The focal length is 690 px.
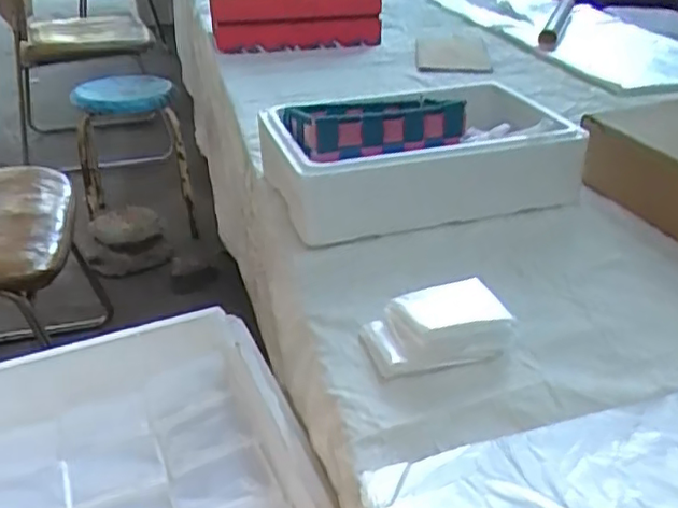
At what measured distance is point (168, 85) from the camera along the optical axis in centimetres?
176.7

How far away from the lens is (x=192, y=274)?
157.0cm

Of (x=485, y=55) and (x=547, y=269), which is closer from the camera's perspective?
(x=547, y=269)

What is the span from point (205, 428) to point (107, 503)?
105mm

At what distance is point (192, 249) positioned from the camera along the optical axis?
65.53 inches

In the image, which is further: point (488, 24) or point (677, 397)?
point (488, 24)

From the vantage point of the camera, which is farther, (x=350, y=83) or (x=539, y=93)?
(x=350, y=83)

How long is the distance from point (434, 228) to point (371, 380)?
0.229 metres

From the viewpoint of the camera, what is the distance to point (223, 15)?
1348mm

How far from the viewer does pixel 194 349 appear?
721 millimetres

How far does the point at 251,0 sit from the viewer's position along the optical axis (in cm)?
126.3

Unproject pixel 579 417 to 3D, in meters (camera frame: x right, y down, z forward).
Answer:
(0.168, 0.114, 0.483)

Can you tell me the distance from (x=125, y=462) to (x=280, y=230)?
0.284 m

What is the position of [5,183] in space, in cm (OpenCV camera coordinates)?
(-61.0, -12.9, 126.6)

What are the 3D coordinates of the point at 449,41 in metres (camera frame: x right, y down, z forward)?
(0.218, -0.421, 1.368)

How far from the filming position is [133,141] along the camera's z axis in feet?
8.071

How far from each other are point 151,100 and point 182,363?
3.560 ft

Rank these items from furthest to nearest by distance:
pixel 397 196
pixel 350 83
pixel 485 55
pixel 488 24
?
1. pixel 488 24
2. pixel 485 55
3. pixel 350 83
4. pixel 397 196

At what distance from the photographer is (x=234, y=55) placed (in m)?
1.301

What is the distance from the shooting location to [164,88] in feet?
5.689

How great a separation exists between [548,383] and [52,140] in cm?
225.8

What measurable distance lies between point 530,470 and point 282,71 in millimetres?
917

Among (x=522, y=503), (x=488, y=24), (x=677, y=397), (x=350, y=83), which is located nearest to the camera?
(x=522, y=503)
